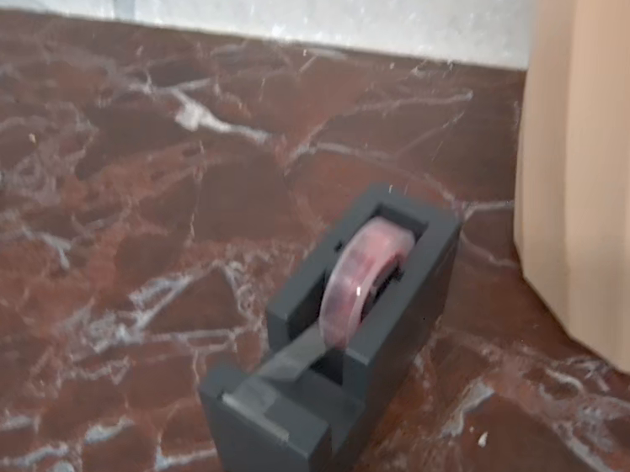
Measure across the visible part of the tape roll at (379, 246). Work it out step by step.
Physical span ≈ 4.8 cm
Opposite edges: (321, 333), (394, 224)
Apparent span = sqrt((394 - 321)^2 + (333 - 224)^2) = 131 px
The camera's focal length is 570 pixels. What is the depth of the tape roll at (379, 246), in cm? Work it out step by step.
Depth = focal length * physical span / apparent span = 570 * 4.8 / 131 = 20.9 cm
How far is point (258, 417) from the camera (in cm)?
17.2
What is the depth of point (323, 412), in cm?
19.3
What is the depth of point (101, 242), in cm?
29.3
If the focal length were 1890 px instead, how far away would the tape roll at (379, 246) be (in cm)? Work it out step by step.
Depth = focal length * physical span / apparent span = 1890 * 4.8 / 131 = 69.3 cm
